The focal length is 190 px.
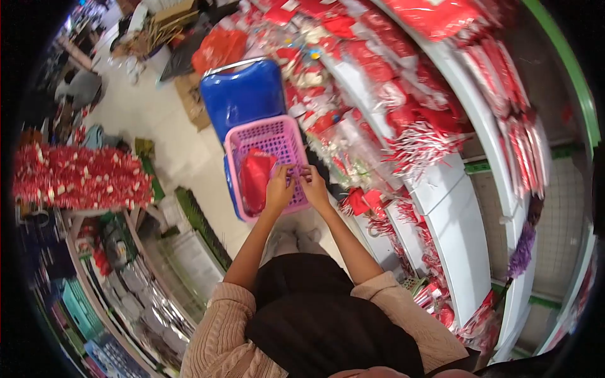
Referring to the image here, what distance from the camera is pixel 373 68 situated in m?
0.54

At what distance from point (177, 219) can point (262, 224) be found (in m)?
1.12

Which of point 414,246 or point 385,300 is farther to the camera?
point 414,246

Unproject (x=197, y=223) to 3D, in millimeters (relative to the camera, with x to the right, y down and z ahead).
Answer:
(-807, 239, 1207)

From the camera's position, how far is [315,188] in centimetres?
50.3

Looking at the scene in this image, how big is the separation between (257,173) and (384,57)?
2.294 ft

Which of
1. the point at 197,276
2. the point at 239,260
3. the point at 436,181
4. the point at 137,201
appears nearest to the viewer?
the point at 239,260

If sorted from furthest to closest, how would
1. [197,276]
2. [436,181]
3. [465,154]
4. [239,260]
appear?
[197,276] > [465,154] > [436,181] > [239,260]

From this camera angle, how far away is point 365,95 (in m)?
0.61

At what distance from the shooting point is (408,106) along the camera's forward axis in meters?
0.55

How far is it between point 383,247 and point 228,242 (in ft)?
3.77

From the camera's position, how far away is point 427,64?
1.335 ft

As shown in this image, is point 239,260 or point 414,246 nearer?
point 239,260

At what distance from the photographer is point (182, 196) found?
3.921ft

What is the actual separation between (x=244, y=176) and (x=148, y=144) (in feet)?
3.72

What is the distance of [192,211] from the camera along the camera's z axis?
120.8cm

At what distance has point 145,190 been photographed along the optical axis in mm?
771

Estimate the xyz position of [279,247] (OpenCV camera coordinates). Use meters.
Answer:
(-0.143, 0.264, 0.859)

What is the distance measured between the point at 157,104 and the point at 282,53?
131.8cm

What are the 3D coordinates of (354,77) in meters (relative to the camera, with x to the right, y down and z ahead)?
(0.161, -0.411, 0.608)

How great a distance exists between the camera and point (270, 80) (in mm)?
664

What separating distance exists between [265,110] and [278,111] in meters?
0.06

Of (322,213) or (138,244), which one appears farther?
(138,244)
